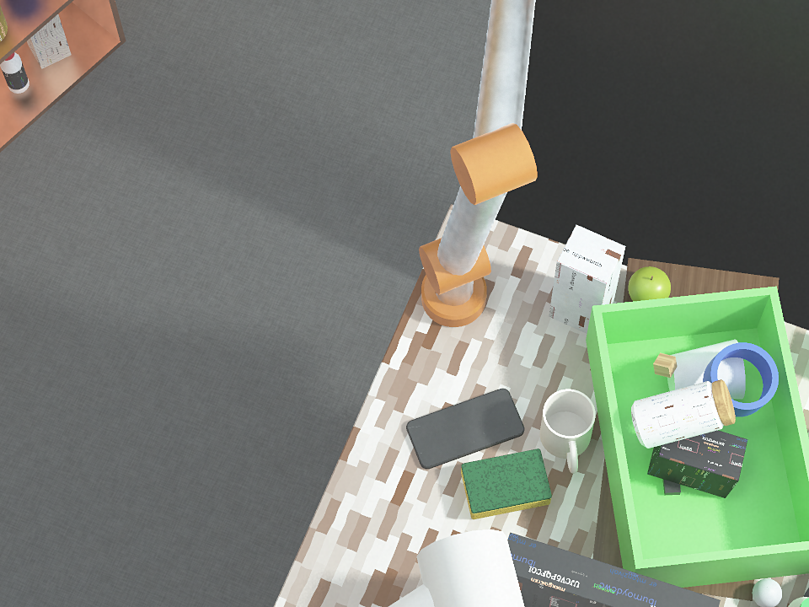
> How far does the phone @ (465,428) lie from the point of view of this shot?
2.70 meters.
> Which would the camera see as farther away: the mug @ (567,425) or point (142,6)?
Point (142,6).
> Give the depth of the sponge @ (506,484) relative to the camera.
2.64 meters.
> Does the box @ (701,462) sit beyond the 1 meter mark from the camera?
Yes.
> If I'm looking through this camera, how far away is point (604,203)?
3.20 meters.
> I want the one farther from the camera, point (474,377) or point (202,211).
Point (202,211).
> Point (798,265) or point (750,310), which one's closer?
Point (750,310).
